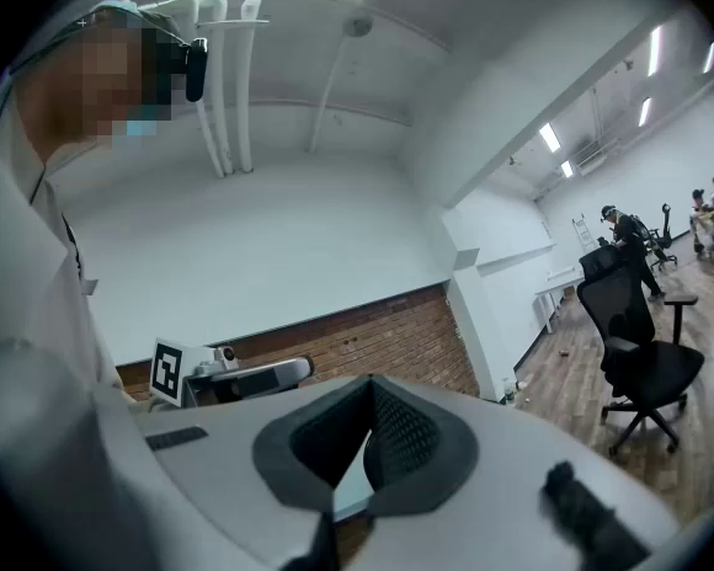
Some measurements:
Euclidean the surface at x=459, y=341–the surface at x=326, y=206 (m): 1.87
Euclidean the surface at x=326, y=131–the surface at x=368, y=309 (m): 1.85
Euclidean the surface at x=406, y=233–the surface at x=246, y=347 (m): 1.69
